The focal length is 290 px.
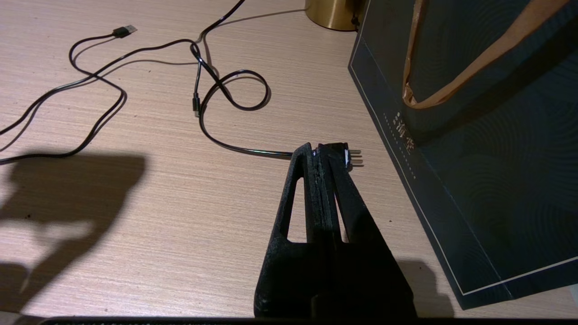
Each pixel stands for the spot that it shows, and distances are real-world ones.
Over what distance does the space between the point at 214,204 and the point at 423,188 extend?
0.201 m

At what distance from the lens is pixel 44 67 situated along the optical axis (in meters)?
0.384

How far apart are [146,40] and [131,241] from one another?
0.303 metres

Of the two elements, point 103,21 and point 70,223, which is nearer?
point 70,223

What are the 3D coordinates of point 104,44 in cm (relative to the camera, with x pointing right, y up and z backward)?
(-26.4, 17.1, -41.5)

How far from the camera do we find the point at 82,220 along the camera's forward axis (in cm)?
27.1

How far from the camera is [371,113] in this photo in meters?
0.348

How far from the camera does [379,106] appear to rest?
32.8 cm

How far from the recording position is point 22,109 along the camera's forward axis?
1.125 ft

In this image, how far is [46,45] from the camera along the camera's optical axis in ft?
1.342

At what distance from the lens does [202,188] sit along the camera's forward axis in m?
0.295

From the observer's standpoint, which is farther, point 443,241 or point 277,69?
point 277,69

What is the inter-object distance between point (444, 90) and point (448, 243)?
0.450 feet

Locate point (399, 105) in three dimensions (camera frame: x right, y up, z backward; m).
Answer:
(0.111, 0.058, -0.292)

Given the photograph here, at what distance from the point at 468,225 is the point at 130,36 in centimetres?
48.5

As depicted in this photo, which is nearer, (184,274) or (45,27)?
(184,274)

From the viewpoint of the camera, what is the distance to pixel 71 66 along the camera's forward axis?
387 millimetres
